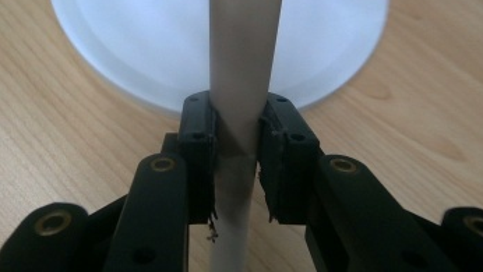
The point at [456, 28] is 0.0 cm above the table.
